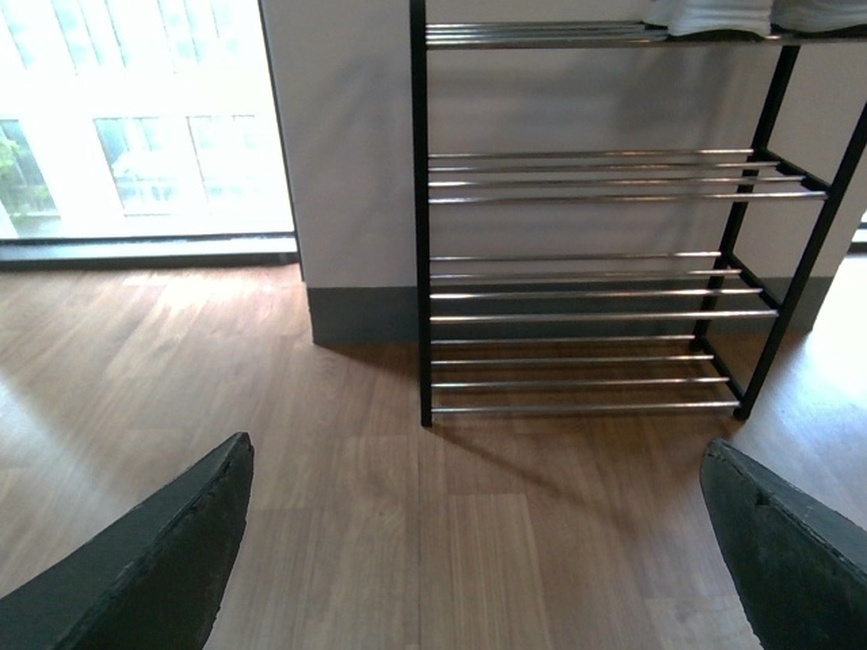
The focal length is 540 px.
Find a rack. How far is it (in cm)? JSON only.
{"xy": [654, 369], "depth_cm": 98.2}
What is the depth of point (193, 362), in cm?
101.2
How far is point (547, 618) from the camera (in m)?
0.600
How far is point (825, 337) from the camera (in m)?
1.087
